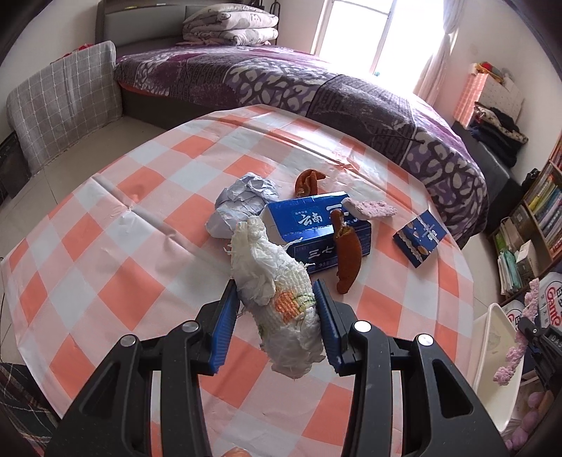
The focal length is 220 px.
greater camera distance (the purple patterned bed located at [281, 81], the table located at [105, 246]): the purple patterned bed
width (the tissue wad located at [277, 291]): 1.4 inches
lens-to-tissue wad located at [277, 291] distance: 3.9 inches
